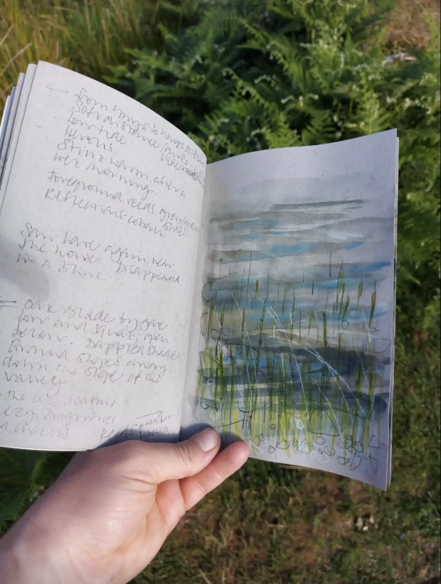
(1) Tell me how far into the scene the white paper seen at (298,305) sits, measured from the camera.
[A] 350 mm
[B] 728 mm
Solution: A
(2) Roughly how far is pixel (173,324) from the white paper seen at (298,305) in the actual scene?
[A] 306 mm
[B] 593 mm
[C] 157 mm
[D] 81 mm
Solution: D
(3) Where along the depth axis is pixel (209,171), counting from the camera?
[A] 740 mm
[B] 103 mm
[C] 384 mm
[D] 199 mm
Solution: C
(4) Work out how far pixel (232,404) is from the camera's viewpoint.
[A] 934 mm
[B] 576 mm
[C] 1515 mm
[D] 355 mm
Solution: D
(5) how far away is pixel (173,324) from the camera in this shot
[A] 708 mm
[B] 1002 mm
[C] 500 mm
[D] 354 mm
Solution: D
